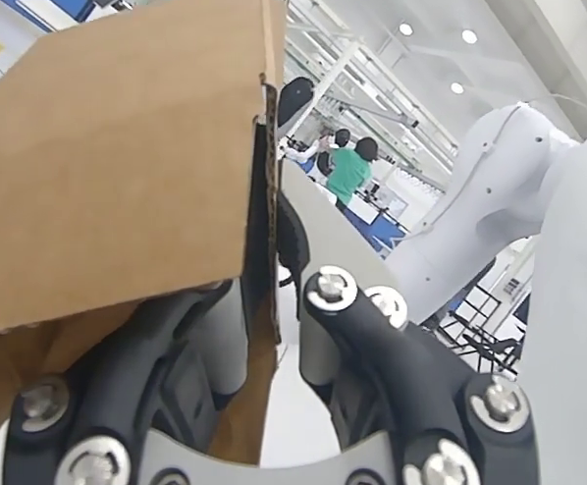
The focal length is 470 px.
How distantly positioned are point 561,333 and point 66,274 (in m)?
0.365

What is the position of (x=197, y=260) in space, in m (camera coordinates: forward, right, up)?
(0.091, -0.018, -0.003)

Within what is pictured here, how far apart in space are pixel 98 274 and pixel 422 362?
0.063 m

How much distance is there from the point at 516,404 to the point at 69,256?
0.088m

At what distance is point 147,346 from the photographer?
0.284 ft

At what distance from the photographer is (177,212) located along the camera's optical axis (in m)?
0.098

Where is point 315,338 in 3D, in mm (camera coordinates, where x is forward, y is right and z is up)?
(100, 5, -19)

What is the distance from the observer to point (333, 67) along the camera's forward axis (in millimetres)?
6198

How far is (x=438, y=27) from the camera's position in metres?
6.337

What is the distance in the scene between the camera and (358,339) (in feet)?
0.299

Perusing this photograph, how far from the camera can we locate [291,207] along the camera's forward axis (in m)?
0.121

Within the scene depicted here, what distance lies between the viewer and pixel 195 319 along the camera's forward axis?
3.77 inches

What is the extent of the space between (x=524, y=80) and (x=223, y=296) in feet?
24.554

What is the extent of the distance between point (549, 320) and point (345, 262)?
32.9 cm

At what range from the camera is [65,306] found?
91 mm

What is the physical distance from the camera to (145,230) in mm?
97

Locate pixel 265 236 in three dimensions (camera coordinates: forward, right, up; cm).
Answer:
(12.6, -0.7, 0.2)

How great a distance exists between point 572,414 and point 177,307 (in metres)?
0.342
